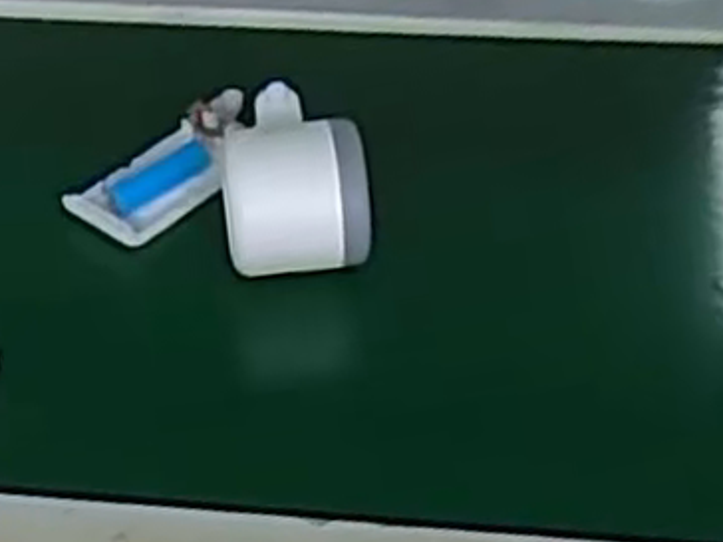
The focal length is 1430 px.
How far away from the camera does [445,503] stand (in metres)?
0.94

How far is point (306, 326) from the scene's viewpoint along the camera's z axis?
0.60 meters

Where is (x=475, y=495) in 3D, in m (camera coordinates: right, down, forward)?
(0.075, 0.148, 0.941)

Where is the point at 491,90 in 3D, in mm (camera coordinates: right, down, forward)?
(83, -116, 924)

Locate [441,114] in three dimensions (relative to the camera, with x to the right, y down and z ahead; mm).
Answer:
(51, -100, 924)

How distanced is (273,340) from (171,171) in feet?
0.28

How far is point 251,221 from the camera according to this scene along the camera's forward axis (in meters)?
0.55

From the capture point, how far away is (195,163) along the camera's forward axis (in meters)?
0.62

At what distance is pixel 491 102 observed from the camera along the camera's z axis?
36.44 inches

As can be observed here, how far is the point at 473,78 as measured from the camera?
3.024ft

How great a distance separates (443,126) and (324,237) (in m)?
0.40

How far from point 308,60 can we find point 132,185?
327mm

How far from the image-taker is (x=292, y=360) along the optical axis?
59.8cm

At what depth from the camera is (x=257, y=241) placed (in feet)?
1.81

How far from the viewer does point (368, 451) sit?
0.94m
